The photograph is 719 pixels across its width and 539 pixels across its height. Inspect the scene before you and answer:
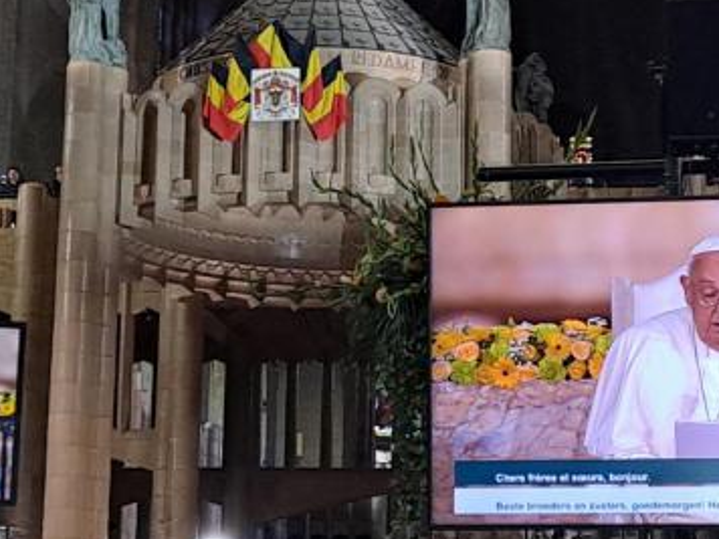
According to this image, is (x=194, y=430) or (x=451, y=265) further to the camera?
(x=194, y=430)

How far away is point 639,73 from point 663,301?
35136 mm

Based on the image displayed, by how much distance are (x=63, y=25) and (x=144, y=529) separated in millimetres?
6617

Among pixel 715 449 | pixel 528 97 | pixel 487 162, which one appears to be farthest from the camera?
pixel 528 97

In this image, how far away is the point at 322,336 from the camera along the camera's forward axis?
2362 cm

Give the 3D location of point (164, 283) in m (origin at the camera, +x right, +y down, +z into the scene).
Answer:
(-1.87, 0.13, 20.35)

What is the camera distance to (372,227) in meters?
10.8

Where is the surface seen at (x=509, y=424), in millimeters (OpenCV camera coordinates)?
(619, 638, 8754)

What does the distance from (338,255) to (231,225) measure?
3.42 ft

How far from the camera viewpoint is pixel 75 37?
2004 centimetres

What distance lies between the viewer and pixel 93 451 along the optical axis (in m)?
19.5

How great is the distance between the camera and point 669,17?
31.5 feet

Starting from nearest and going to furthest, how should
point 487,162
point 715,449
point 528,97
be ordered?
point 715,449 → point 487,162 → point 528,97

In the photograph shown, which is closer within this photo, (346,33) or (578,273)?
(578,273)

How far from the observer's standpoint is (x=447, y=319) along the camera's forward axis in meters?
8.81

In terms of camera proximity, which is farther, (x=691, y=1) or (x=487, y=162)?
(x=487, y=162)

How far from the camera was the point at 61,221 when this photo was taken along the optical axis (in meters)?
19.9

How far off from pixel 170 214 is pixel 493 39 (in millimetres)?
3406

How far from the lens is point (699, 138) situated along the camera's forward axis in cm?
937

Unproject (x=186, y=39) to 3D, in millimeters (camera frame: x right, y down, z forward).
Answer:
(-2769, -3690, 33882)

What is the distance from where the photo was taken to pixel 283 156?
764 inches

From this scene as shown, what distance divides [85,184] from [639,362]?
468 inches

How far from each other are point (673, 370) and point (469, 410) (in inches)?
34.4
